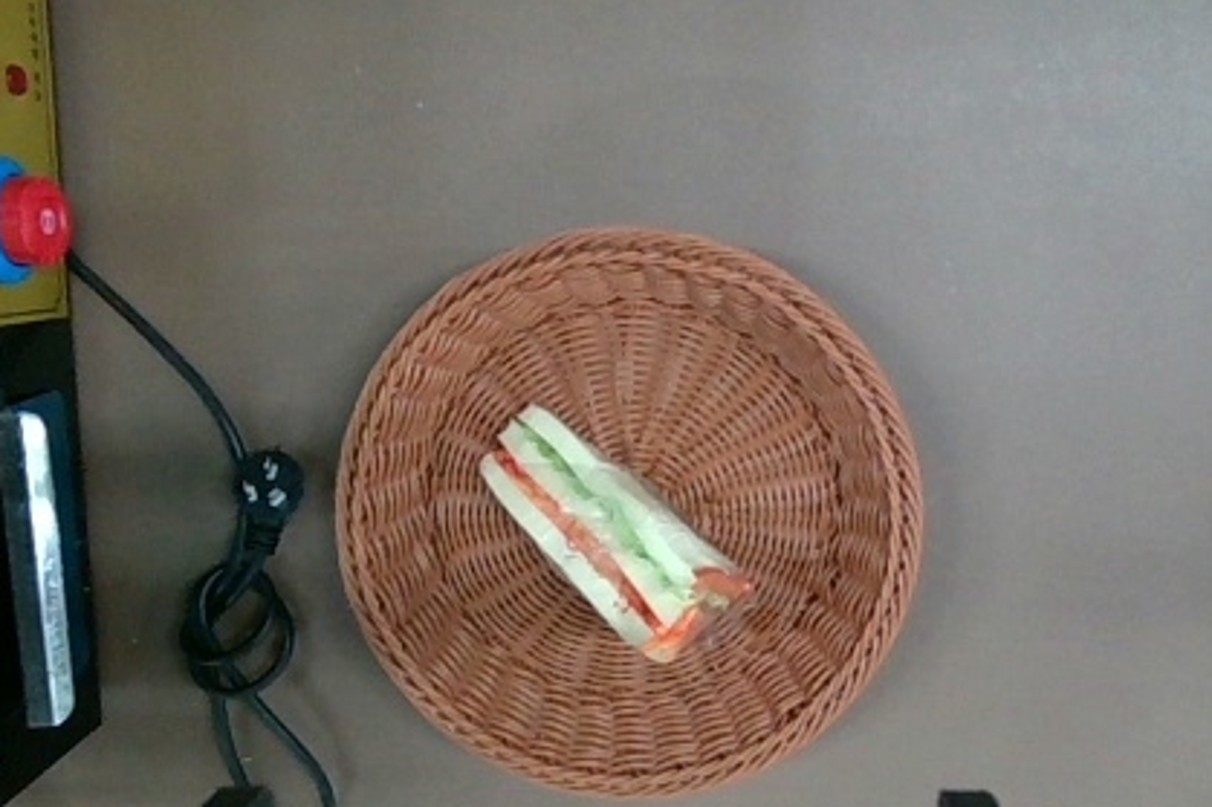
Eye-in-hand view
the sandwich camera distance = 51 cm
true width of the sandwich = 6 cm
